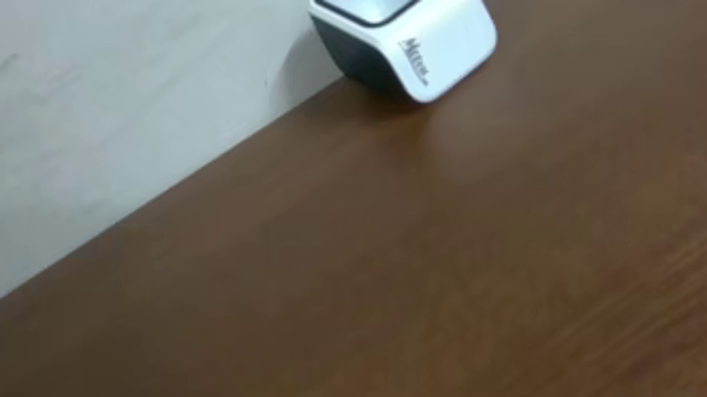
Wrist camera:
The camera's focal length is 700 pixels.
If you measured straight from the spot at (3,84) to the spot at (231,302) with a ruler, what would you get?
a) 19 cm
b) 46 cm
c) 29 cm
c
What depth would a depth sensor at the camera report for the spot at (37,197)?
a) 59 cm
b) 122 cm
a
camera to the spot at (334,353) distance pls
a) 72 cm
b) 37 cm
b
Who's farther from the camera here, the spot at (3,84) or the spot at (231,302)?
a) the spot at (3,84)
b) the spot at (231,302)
a
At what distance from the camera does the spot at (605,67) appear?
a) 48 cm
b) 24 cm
a
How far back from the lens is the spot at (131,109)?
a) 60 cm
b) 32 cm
a
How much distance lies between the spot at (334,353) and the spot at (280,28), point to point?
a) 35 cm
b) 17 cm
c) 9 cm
a
